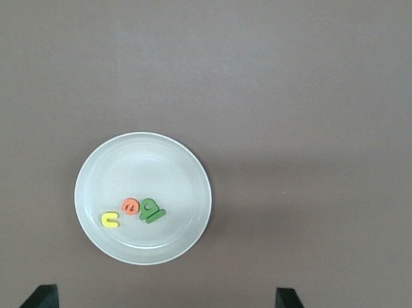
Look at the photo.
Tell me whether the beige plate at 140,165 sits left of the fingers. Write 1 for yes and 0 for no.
1
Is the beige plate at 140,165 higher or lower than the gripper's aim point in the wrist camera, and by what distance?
Go 0.4 inches up.
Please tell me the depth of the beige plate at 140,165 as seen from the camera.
Around 21.5 inches.
